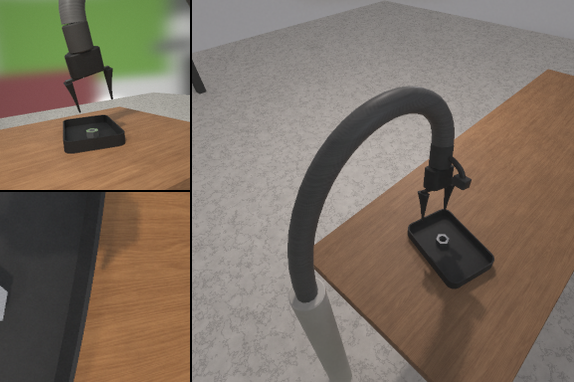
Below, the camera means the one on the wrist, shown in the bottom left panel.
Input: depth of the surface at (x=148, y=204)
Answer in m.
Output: 0.270 m
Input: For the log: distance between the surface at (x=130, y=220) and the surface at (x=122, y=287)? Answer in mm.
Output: 59 mm
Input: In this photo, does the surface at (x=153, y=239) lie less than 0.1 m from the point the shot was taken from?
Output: no
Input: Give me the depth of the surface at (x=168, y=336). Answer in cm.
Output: 27.6 cm
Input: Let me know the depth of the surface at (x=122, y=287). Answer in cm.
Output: 25.2 cm
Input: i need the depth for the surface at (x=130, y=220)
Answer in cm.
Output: 25.9 cm
